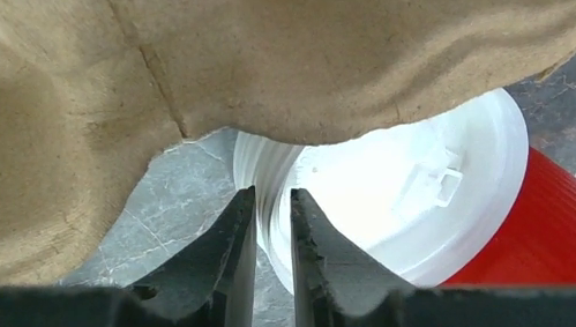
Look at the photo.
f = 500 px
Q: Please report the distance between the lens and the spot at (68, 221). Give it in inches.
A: 3.4 inches.
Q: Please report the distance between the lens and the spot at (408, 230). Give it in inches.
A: 7.2 inches.
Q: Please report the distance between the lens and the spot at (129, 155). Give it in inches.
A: 3.2 inches.
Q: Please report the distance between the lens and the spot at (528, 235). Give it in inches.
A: 7.5 inches.
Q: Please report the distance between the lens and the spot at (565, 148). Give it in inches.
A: 10.7 inches.
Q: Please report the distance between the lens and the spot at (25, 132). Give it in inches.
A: 3.8 inches.
